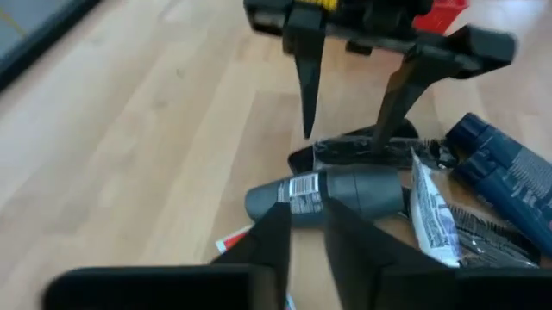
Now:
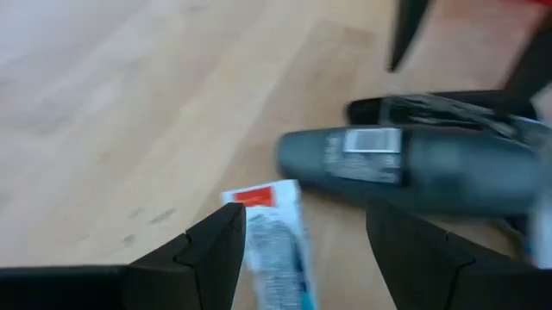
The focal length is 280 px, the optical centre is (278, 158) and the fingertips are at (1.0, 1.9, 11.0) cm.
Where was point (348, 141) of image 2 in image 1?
[290, 188]
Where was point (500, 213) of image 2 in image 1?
[394, 210]
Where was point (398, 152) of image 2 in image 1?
[318, 191]
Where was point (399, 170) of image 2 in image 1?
[322, 202]
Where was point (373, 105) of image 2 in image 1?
[306, 152]
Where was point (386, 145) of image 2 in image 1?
[312, 186]
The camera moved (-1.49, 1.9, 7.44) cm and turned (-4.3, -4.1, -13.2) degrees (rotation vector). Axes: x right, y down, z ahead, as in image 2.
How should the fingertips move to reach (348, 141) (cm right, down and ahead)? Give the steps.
In image 1: (290, 188)
Lens distortion: small
Without the rotation = (290, 188) rotated by (4.3, 4.1, 13.2) degrees = (305, 171)
Shift in x = 305 - 348 = -43 px
Pixels from centre = 305 - 278 = 27 px
Depth = (focal length * move right - pixels from centre * move ahead) / shift = (280 * (-1.49) - 27 * 7.44) / (-43) = (-417.2 - 200.88) / (-43) = -618.08 / (-43) = 14.4 cm
Right of the camera = (x - centre x) * depth / focal length = (348 - 278) * 14.4 / 280 = 3.6 cm
Down from the camera = (y - centre y) * depth / focal length = (141 - 158) * 14.4 / 280 = -0.9 cm
Offset = (right, down, depth) - fingertips = (3.6, -0.9, 14.4) - (1.0, 1.9, 11.0) = (2.6, -2.8, 3.4) cm
Would the fingertips close on that exact spot? no
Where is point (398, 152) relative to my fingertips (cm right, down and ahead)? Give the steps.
In image 1: (318, 191)
Lens distortion: small
Without the rotation = (318, 191) rotated by (4.3, 4.1, 13.2) degrees = (332, 181)
Shift in x = 332 - 398 = -66 px
Pixels from centre = 332 - 278 = 54 px
Depth = (focal length * move right - pixels from centre * move ahead) / shift = (280 * (-1.49) - 54 * 7.44) / (-66) = (-417.2 - 401.76) / (-66) = -818.96 / (-66) = 12.4 cm
Right of the camera = (x - centre x) * depth / focal length = (398 - 278) * 12.4 / 280 = 5.3 cm
Down from the camera = (y - centre y) * depth / focal length = (152 - 158) * 12.4 / 280 = -0.3 cm
Offset = (right, down, depth) - fingertips = (5.3, -0.3, 12.4) - (1.0, 1.9, 11.0) = (4.3, -2.2, 1.4) cm
Would the fingertips close on that exact spot? no
